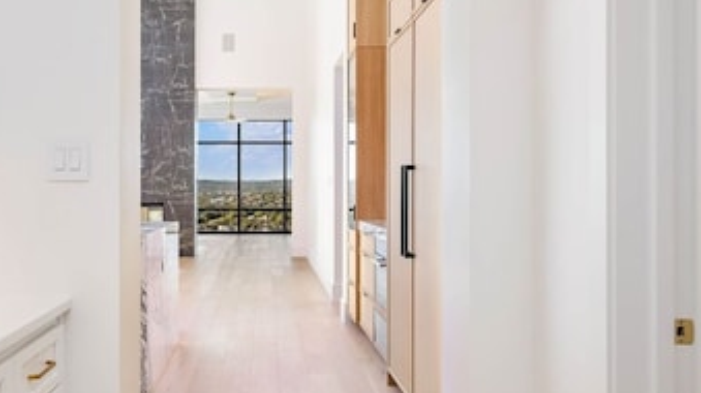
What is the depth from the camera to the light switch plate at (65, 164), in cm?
198.6
